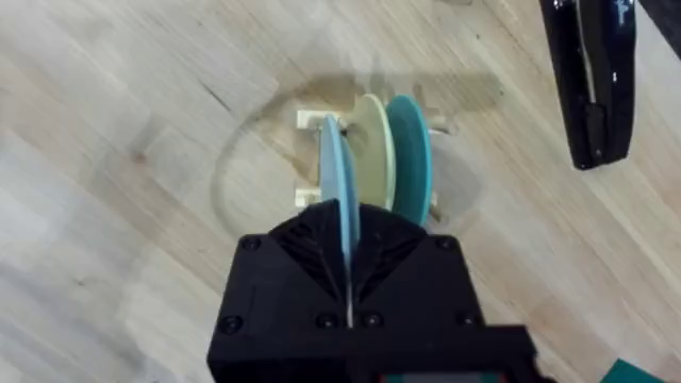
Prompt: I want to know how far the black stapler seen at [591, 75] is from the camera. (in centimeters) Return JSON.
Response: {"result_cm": 32}

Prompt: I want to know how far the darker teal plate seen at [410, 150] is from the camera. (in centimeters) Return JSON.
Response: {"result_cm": 25}

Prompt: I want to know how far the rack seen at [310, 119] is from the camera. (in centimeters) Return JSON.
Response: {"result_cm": 32}

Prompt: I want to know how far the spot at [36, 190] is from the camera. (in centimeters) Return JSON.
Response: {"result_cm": 33}

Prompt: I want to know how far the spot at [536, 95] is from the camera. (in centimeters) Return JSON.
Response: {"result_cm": 35}

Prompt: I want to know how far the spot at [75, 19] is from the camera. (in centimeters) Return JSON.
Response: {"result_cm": 30}

